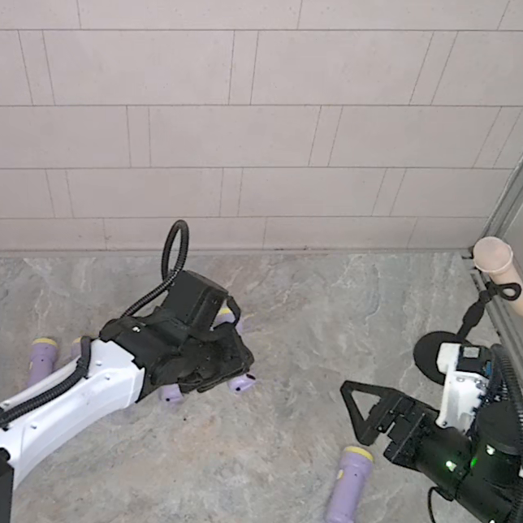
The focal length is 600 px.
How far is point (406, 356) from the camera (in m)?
1.06
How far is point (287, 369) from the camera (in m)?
1.03
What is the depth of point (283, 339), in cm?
107.9
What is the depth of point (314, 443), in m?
0.95
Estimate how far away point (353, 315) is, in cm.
111.4
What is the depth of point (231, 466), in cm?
92.4
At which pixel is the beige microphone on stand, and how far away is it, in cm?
(493, 255), 82.3 cm
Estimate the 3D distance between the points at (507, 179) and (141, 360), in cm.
87.3
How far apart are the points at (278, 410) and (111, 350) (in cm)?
47.1
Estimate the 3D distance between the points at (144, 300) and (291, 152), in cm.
53.5
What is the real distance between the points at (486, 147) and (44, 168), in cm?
79.5
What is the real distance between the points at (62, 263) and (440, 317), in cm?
73.1
